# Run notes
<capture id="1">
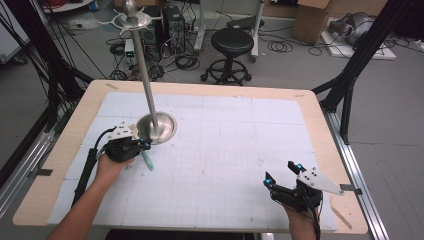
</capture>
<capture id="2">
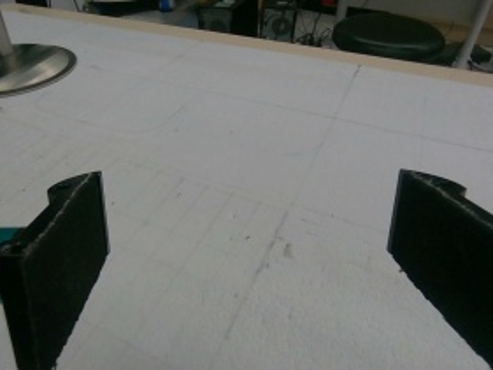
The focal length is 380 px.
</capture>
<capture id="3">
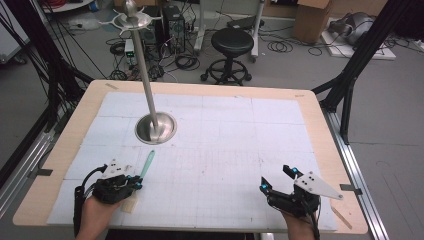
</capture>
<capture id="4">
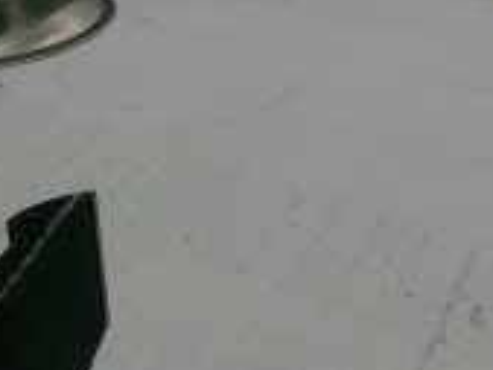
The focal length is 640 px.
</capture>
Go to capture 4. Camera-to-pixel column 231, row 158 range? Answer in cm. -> 30.9
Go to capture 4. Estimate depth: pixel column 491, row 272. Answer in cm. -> 23.7
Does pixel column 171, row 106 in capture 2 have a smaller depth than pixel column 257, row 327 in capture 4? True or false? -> False.
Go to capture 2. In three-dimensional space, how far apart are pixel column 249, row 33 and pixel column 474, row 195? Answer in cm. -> 196.6
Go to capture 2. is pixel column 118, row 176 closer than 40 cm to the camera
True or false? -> True.
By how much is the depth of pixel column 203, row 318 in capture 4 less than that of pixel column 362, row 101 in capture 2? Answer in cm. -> 14.4
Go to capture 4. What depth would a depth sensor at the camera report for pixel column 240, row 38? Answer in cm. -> 41.9
